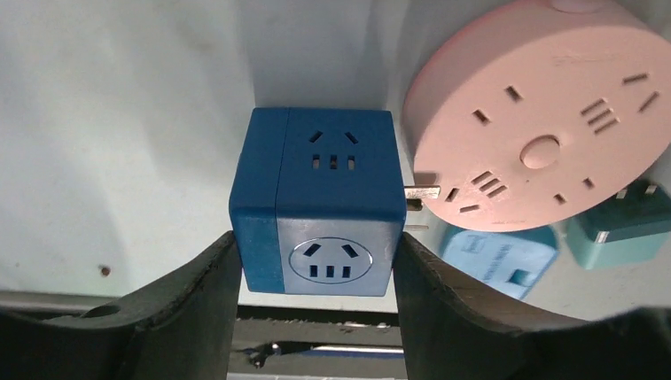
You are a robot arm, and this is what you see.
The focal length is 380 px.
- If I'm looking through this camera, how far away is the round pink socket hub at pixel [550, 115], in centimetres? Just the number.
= 14.0
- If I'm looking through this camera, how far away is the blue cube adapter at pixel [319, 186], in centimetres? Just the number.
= 12.9
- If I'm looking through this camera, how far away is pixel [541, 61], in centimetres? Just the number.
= 12.5
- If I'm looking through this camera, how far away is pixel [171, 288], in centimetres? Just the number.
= 8.8
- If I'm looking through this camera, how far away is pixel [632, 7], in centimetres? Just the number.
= 14.3
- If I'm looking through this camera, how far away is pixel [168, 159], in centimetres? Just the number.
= 18.4
